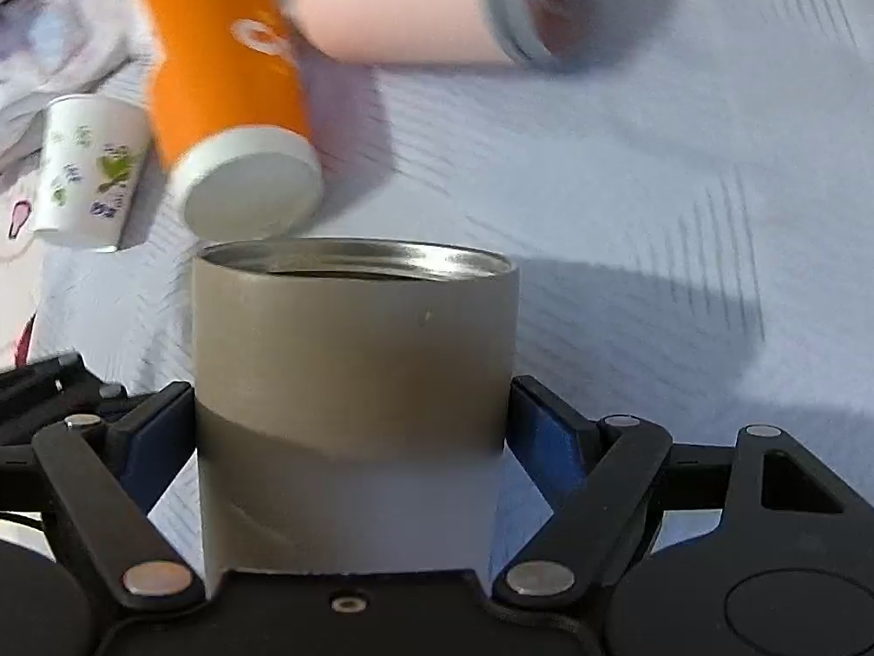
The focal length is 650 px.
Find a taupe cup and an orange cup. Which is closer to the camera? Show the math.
Taupe cup: at (351, 365), depth ≈ 10.3 cm
Orange cup: at (226, 110), depth ≈ 24.2 cm
Depths: 10.3 < 24.2
Answer: taupe cup
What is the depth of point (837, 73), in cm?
15.0
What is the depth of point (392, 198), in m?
0.246
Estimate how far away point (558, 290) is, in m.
0.189
